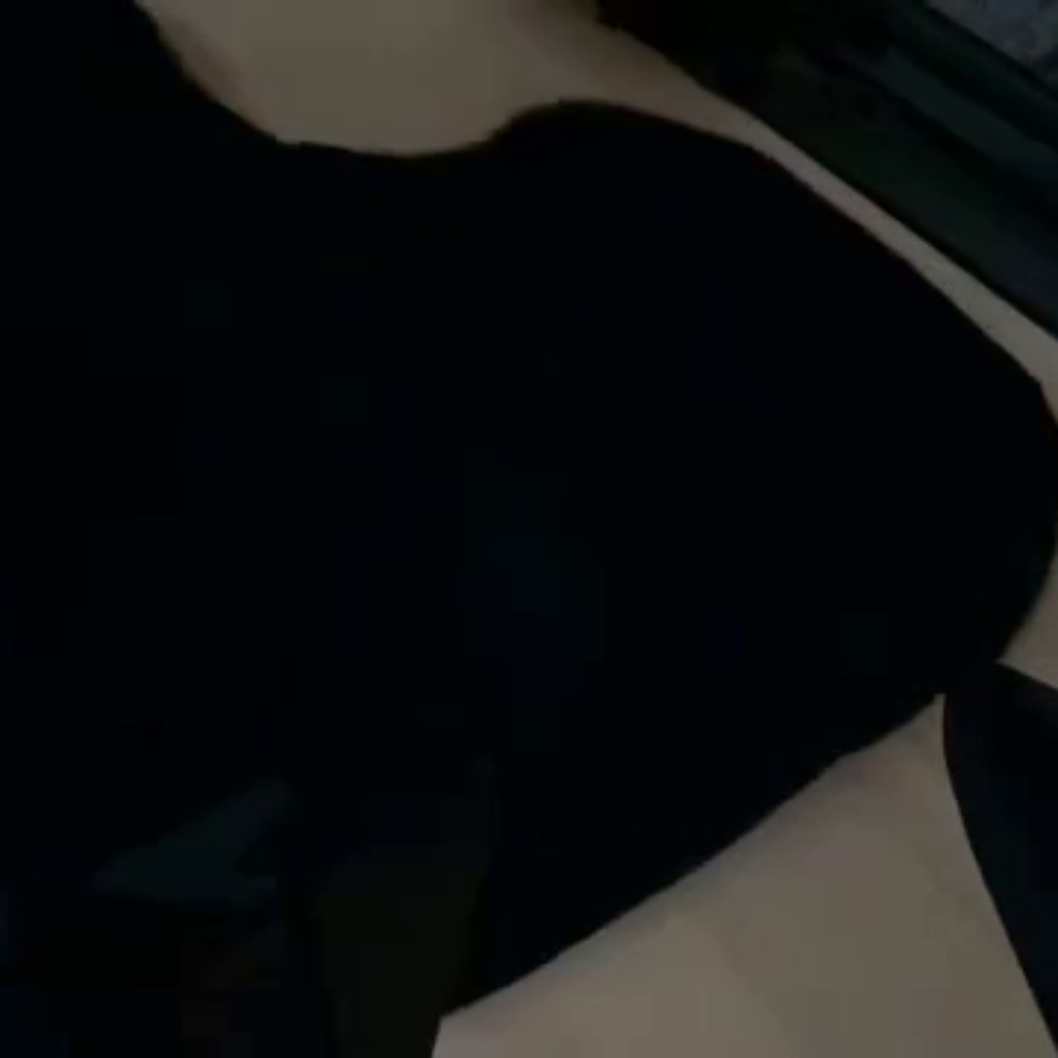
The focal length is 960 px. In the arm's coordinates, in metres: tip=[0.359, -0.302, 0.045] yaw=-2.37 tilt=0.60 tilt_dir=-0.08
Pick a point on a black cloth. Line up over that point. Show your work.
Black cloth: pixel (348, 471)
Going straight down, the gripper lands at: (835, 682)
Error right in the image: about -0.092 m
Error up in the image: about 0.038 m
Image right, in the arm's axes = (cos(yaw), sin(yaw)) = (cos(-2.37), sin(-2.37)) = (-0.717, -0.697)
Image up, in the arm's axes = (-sin(yaw), cos(yaw)) = (0.697, -0.717)
Move = error right * image right + error up * image up = -0.092 * (-0.717, -0.697) + 0.038 * (0.697, -0.717) = (0.092, 0.037) m
Goal = tip + move = (0.359, -0.302) + (0.092, 0.037) = (0.451, -0.265) m
Length of the move = sqrt(0.092^2 + 0.037^2) = 0.099 m
Lined up before the move (within 0.02 m)? 0.099 >= 0.02, so no
